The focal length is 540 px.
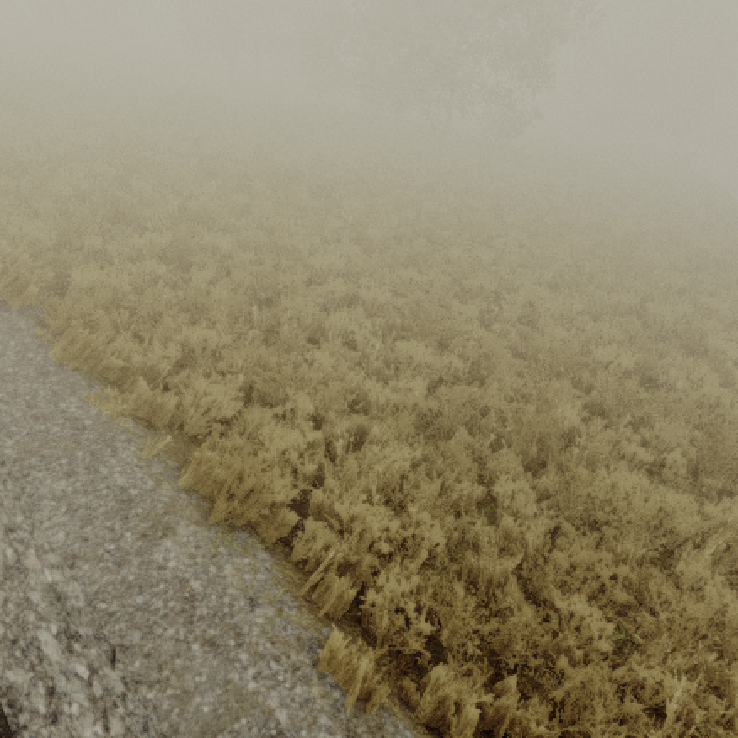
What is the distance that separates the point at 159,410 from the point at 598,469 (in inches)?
189

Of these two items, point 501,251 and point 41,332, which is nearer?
point 41,332

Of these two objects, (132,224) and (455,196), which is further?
(455,196)

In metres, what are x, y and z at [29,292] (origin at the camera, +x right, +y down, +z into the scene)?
(-4.06, -0.94, 6.29)

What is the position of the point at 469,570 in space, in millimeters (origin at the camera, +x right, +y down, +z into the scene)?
(863, 1710, 4918)

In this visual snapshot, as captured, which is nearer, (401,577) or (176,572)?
(176,572)

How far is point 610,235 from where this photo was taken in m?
15.4

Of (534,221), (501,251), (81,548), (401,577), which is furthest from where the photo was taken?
(534,221)

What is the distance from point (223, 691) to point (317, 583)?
137cm

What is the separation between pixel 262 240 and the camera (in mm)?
9777

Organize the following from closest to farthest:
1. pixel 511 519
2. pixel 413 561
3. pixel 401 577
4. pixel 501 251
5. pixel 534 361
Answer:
pixel 401 577 → pixel 413 561 → pixel 511 519 → pixel 534 361 → pixel 501 251

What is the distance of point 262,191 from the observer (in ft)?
41.5

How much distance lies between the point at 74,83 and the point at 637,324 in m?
25.8

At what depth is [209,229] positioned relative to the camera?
35.8 feet

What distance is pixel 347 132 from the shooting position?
2602cm

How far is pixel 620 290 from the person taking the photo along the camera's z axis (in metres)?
11.1

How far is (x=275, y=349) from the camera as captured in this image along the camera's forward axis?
7218mm

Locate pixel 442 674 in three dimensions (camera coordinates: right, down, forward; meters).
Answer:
(0.49, 2.01, 3.87)

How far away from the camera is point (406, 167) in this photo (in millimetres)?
19836

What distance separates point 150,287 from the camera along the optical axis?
782 cm
